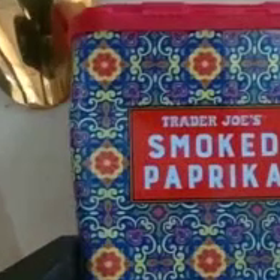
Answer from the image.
Q1. What is the direct line distance between the smoked paprika tin at 208,196 and the surface at 121,216 (cm)?
A1. 1.8cm.

Q2. What is the direct line distance between the surface at 14,72 and the surface at 75,75 (cm)?
A2. 4.7cm.

Q3. What is the direct line distance between the surface at 29,147 and the surface at 83,265 (cm)?
A3. 5.6cm.

Q4. What is the direct line distance between the surface at 6,138 and the surface at 51,247 (cm)?
A4. 5.5cm.

Q5. What's the distance to the surface at 51,247 from the camera position (cm)?
A5. 9.9cm.

Q6. Seen from the camera, which is farther off, the surface at 83,265 or the surface at 29,147?
A6. The surface at 29,147.

Q7. Checking: how far is the smoked paprika tin at 208,196 from my camera right now (cm)?
A7. 9.8cm.

